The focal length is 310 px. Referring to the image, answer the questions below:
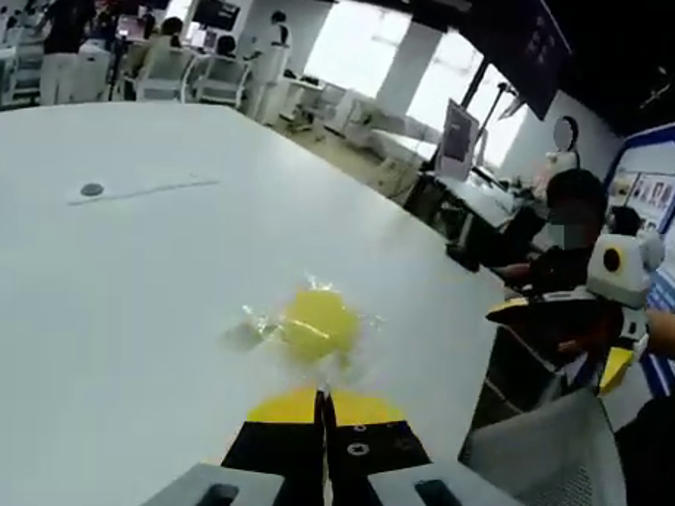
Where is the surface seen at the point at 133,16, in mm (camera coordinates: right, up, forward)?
(-2130, 2507, 2006)

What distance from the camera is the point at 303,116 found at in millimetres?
4429

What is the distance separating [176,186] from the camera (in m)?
0.48

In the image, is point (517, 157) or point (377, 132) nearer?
point (377, 132)

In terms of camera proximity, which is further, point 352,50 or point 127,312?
point 352,50

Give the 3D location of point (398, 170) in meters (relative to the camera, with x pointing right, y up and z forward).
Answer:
(0.540, 0.725, 2.637)

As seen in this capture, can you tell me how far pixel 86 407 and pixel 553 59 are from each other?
1384mm

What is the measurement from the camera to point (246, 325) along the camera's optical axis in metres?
0.32

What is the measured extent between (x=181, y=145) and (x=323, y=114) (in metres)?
4.22

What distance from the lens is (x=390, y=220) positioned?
0.74 metres

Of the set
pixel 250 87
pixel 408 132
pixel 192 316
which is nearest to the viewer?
pixel 192 316

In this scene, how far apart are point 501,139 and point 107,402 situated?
16.248ft

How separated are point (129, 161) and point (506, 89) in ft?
6.44

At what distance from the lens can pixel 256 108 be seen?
3.29m

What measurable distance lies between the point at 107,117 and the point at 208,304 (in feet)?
2.31

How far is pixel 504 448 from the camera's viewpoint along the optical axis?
24.4 centimetres

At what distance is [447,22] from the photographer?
3685 mm

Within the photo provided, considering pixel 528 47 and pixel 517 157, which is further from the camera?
pixel 517 157

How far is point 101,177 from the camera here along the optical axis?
1.323 ft

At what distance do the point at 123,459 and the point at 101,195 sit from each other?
387 millimetres

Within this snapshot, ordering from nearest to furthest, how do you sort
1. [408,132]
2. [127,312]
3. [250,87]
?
[127,312] < [250,87] < [408,132]

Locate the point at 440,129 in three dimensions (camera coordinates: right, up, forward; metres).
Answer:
(1.603, 1.884, 4.320)

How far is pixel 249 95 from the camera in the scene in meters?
3.21
